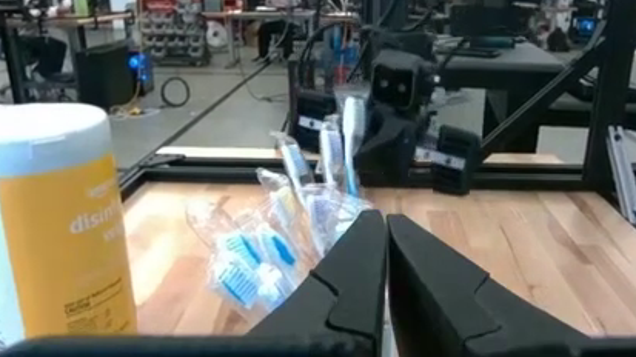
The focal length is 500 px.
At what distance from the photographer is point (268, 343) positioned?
0.037 metres

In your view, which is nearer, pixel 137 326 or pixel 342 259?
pixel 342 259

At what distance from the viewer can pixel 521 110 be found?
0.659m

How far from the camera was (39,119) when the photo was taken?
0.343 metres

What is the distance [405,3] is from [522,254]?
30.7cm

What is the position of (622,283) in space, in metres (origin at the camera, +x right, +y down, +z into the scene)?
(0.308, 0.106, 0.495)

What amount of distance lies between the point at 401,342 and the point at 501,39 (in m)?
0.914

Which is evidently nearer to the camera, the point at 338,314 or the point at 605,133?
the point at 338,314

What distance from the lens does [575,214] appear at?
0.629 metres

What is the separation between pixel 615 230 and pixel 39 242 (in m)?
0.599

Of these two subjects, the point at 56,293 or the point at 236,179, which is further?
the point at 236,179

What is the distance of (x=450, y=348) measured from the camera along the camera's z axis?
64 mm

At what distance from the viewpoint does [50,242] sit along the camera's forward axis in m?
0.338

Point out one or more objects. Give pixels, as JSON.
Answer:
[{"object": "station", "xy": [257, 248]}]

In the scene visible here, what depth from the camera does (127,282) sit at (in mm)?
401

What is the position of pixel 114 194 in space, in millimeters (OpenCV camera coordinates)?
(-148, 11, 370)

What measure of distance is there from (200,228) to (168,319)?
158 mm

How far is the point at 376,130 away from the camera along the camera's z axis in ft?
1.512
